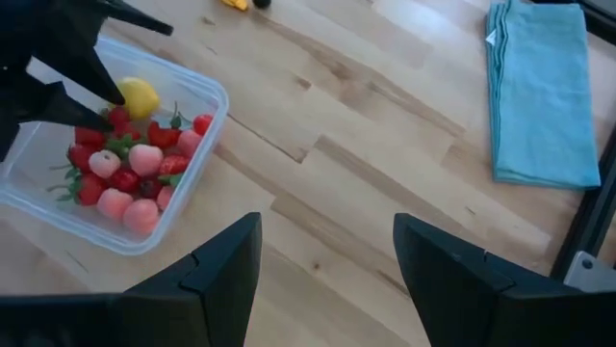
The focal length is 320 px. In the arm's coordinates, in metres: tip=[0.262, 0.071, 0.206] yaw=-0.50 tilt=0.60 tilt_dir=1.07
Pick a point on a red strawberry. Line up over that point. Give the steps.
Red strawberry: pixel (125, 178)
Where the gripper would land: (317, 240)
Offset right in the image: about -0.188 m
Offset up in the image: about 0.058 m
Image right, in the arm's axes = (cos(yaw), sin(yaw)) = (cos(-0.50), sin(-0.50)) = (0.878, -0.479)
Image up, in the arm's axes = (-sin(yaw), cos(yaw)) = (0.479, 0.878)
Move = offset right * image right + offset up * image up = -0.188 * (0.878, -0.479) + 0.058 * (0.479, 0.878) = (-0.137, 0.141) m
Goal = tip + move = (0.262, 0.071) + (-0.137, 0.141) = (0.125, 0.212) m
Length of the move = sqrt((-0.137)^2 + 0.141^2) = 0.197 m
Lined up before the move (within 0.02 m)? 0.197 >= 0.02, so no
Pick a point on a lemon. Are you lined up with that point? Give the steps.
Lemon: pixel (140, 94)
Where the gripper would land: (317, 240)
Offset right in the image: about -0.179 m
Offset up in the image: about 0.143 m
Image right, in the arm's axes = (cos(yaw), sin(yaw)) = (cos(-0.50), sin(-0.50)) = (0.878, -0.479)
Image up, in the arm's axes = (-sin(yaw), cos(yaw)) = (0.479, 0.878)
Move = offset right * image right + offset up * image up = -0.179 * (0.878, -0.479) + 0.143 * (0.479, 0.878) = (-0.089, 0.211) m
Goal = tip + move = (0.262, 0.071) + (-0.089, 0.211) = (0.173, 0.282) m
Length of the move = sqrt((-0.089)^2 + 0.211^2) = 0.229 m
Lined up (within 0.02 m)? 0.229 >= 0.02, so no
